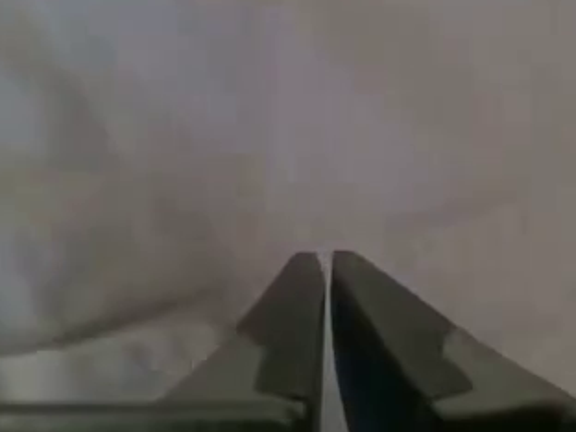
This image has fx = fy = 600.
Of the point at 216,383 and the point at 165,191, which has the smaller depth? the point at 216,383
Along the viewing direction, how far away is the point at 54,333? ~140 mm
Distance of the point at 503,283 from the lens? ~162 mm
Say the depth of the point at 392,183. ~156 mm
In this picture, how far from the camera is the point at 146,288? ~144 mm
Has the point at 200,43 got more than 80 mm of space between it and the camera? yes
